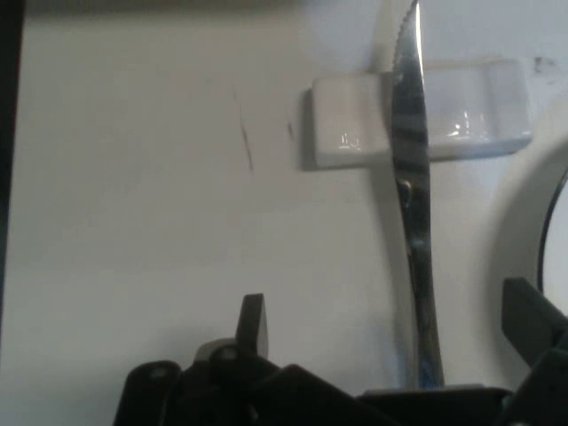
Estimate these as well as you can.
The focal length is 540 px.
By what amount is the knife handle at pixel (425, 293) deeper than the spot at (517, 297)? 10.5 cm
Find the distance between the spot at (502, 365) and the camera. 26.0 cm
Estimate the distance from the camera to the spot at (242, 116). 28.5 cm
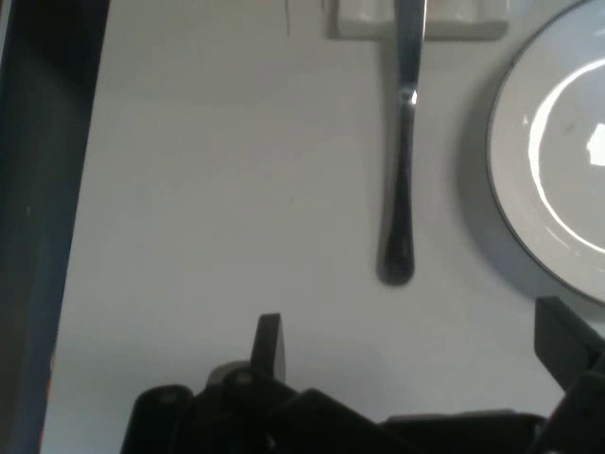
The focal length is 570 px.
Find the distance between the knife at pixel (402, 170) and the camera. 35.5 cm
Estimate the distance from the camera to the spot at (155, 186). 38.3 cm
